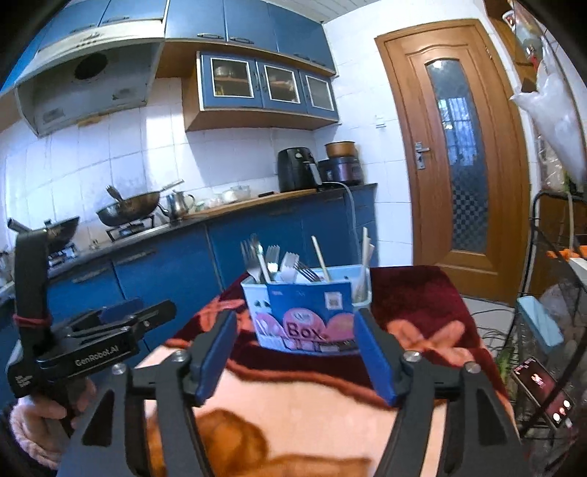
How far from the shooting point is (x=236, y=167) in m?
1.38

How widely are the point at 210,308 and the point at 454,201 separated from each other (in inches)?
57.33

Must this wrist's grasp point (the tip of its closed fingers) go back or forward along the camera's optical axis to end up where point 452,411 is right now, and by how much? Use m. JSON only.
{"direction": "back", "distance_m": 0.077}

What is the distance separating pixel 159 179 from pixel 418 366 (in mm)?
1369

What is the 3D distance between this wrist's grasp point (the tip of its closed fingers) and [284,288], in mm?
179

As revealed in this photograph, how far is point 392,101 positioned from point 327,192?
870mm

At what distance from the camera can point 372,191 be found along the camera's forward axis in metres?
1.55

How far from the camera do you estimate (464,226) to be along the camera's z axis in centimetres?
113.4

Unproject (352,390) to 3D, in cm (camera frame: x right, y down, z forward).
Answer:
(7.3, 17.1, 23.8)

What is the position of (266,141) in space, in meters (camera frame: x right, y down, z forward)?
(-0.203, -0.827, 1.496)

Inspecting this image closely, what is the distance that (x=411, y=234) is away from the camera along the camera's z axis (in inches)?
57.50

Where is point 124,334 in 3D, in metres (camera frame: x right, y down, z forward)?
(-0.110, 0.052, 0.109)

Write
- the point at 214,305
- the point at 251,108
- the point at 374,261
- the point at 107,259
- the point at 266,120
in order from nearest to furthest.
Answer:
the point at 214,305
the point at 107,259
the point at 251,108
the point at 266,120
the point at 374,261

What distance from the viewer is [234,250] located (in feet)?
2.93

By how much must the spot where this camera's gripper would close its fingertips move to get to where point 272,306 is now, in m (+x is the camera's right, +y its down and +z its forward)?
(-0.032, 0.040, 0.196)

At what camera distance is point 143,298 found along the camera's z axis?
66.3 cm

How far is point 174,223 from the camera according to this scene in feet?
2.59

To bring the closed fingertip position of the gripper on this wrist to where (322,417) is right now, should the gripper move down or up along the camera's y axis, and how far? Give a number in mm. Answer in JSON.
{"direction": "down", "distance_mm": 152}

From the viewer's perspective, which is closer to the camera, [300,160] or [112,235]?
[112,235]

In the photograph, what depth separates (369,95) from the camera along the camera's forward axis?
50.52 inches

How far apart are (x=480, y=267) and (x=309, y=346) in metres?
1.43

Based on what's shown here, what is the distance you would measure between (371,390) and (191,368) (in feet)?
0.81

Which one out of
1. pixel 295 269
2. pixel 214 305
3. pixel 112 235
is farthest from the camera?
pixel 112 235

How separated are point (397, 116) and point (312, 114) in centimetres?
59.7

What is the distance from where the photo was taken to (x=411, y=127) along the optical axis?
3.850 ft

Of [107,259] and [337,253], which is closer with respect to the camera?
[107,259]
